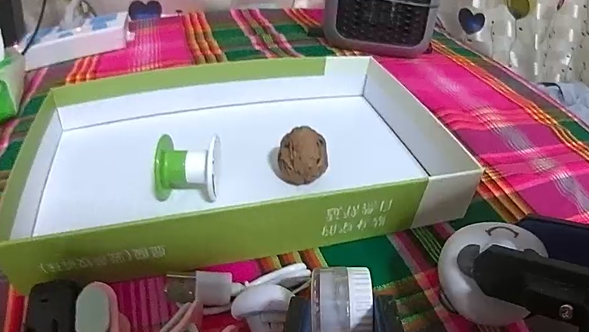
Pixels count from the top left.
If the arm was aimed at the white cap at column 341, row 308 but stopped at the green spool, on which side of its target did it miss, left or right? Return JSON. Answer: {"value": "left"}
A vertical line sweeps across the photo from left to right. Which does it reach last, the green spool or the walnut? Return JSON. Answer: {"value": "the walnut"}
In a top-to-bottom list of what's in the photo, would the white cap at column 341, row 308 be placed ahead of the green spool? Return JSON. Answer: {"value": "no"}
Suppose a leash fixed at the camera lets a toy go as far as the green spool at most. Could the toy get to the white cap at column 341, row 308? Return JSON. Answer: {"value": "yes"}
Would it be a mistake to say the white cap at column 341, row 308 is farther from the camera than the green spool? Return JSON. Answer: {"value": "yes"}
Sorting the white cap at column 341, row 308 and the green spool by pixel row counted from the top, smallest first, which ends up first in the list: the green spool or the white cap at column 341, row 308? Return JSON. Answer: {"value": "the green spool"}
